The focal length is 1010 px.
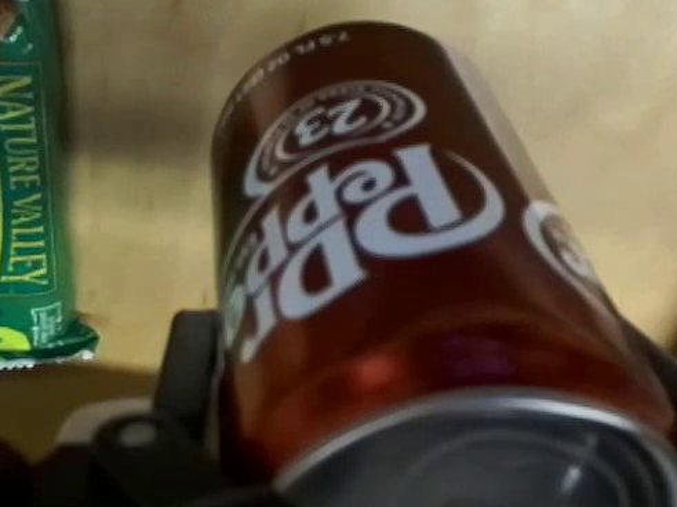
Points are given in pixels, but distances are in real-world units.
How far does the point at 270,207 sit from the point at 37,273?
0.12 m

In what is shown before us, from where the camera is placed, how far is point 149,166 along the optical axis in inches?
10.55

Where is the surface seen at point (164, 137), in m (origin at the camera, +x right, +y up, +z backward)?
(-0.046, 0.031, -0.264)

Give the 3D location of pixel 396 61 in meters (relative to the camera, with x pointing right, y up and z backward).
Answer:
(0.010, 0.034, -0.180)

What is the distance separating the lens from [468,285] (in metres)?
0.13

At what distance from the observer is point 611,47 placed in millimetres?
265

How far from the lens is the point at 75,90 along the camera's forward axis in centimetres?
25.5

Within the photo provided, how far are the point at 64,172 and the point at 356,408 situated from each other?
0.16 m

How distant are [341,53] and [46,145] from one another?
3.64 inches

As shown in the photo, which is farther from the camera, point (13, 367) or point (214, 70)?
point (13, 367)

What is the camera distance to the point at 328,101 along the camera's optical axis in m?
0.17

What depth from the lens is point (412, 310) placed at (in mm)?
126

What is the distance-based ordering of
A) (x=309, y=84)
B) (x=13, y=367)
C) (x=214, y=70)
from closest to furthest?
(x=309, y=84) → (x=214, y=70) → (x=13, y=367)

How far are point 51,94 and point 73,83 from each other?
0.055 feet

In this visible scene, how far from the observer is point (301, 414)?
122 millimetres

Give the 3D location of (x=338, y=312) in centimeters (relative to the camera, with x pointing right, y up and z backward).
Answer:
(0.0, -0.7, -13.0)

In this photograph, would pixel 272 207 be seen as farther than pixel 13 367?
No

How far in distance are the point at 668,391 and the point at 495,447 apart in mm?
28

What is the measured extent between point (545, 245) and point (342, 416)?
0.04 meters

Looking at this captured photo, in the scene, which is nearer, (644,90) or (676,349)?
(644,90)

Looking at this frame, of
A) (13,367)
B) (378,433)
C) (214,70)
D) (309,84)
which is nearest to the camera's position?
(378,433)

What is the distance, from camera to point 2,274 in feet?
0.83

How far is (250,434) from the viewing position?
4.94 inches
